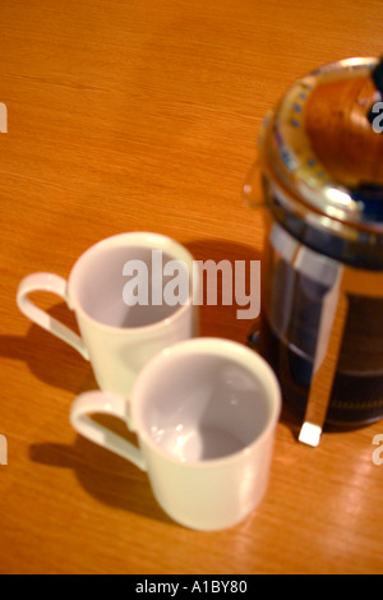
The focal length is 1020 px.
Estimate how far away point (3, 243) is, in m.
0.671
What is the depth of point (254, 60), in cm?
78.5
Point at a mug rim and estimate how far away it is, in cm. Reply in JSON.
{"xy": [217, 351], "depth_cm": 52.4}
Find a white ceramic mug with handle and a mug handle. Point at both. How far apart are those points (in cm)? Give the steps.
White ceramic mug with handle: pixel (195, 428), depth: about 56.8 cm
Mug handle: pixel (41, 314), depth: about 58.1 cm
Offset in the image plane: about 10.8 cm
Depth offset = 58.1 - 56.8 = 1.3 cm
Distance = sqrt(offset in the image plane^2 + depth offset^2) = sqrt(10.8^2 + 1.3^2) = 10.9 cm
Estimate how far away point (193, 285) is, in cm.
54.2
